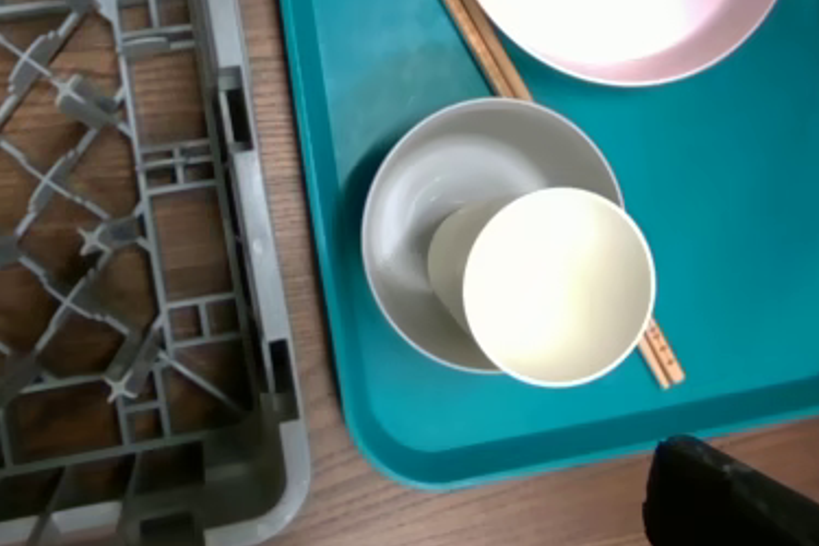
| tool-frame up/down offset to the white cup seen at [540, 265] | Down: 0.064m. |
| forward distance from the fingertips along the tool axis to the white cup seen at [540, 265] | 0.162m. |
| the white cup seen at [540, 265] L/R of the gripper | Right. |
